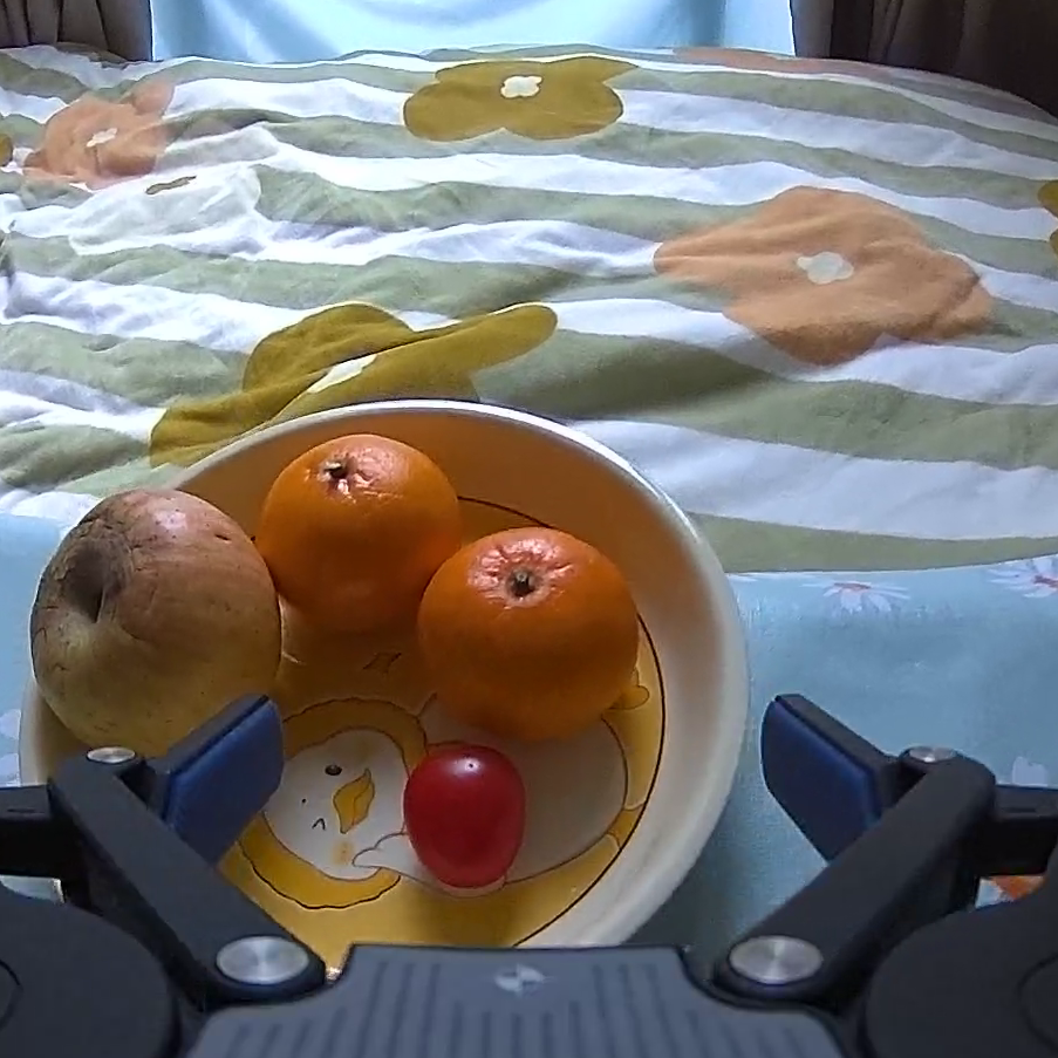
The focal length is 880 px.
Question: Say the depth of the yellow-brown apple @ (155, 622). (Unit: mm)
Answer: It's 195 millimetres away.

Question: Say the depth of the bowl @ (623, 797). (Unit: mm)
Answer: It's 220 millimetres away.

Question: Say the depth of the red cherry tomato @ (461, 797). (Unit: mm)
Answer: It's 200 millimetres away.

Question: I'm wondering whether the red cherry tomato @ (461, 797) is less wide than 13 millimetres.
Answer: No.

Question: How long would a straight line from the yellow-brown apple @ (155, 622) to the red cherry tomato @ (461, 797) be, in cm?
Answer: Approximately 8.4 centimetres.

